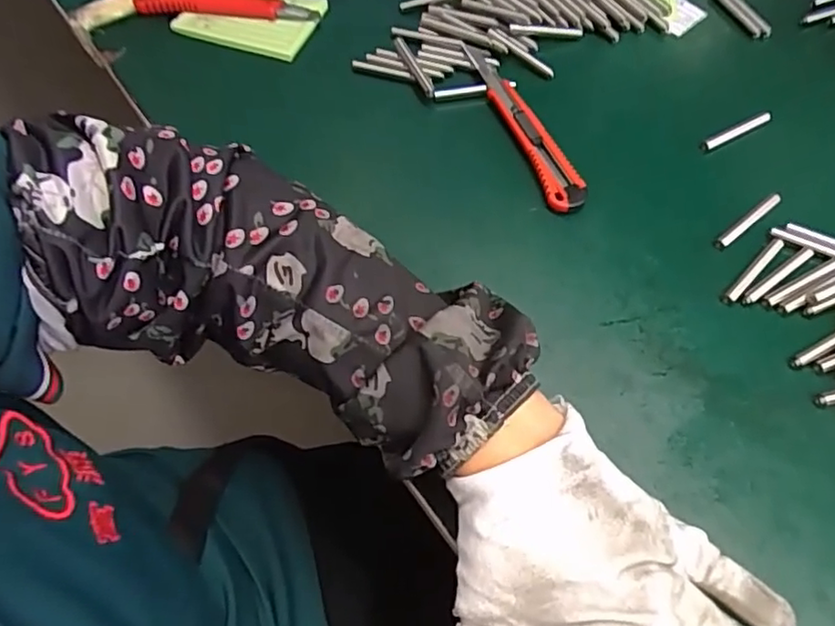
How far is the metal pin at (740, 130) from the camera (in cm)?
41.7
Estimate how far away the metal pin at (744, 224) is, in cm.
37.9
